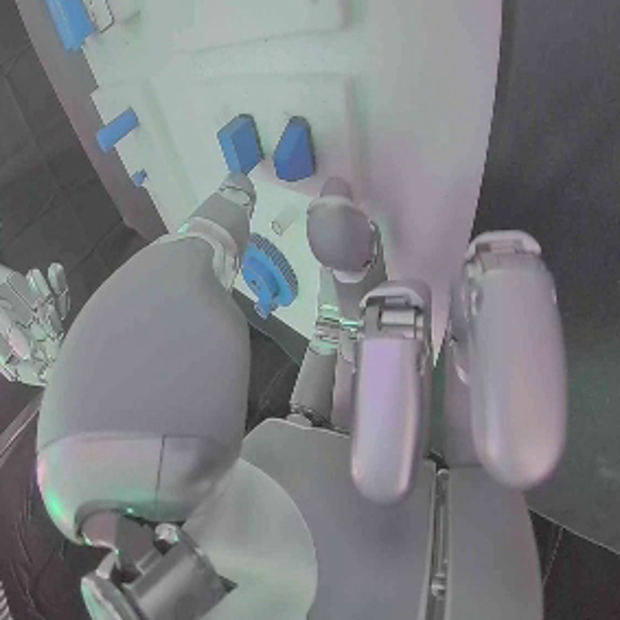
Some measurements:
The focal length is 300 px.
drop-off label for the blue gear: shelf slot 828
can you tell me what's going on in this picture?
a grey robot hand is reaching over a pale tray that holds several blue parts, including a toothed gear, with another robotic hand off to the left.
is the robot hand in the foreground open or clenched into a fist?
open, fingers spread
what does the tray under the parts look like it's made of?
it looks like it's made of pale, smooth plastic.
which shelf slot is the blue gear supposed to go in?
the blue gear should go in shelf slot 828.
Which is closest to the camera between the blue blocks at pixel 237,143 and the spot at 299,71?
the spot at 299,71
